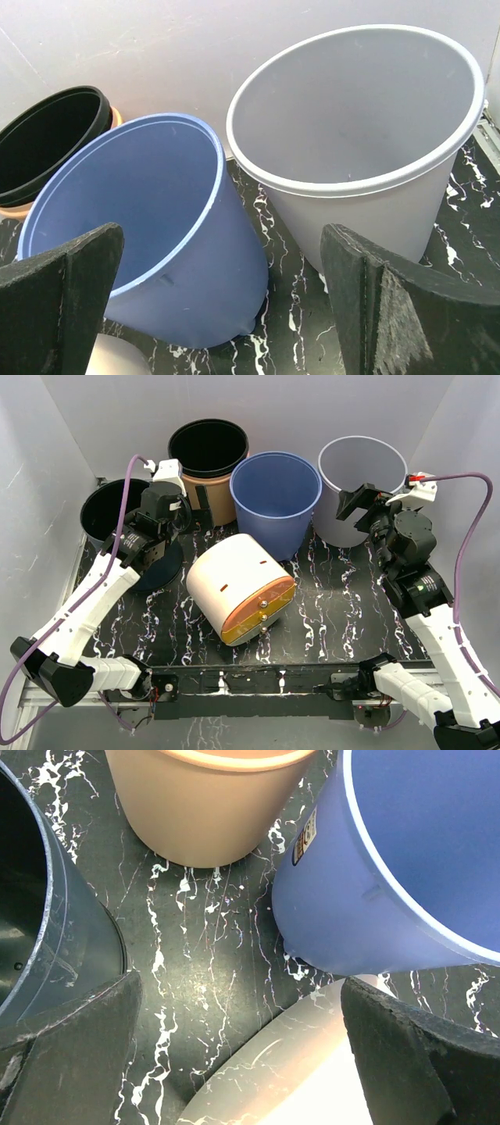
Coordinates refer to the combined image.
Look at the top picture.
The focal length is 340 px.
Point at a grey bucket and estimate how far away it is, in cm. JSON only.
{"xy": [360, 203], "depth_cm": 28.6}
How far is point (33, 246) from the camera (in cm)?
37.2
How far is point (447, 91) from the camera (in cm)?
34.8
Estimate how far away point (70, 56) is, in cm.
60.3
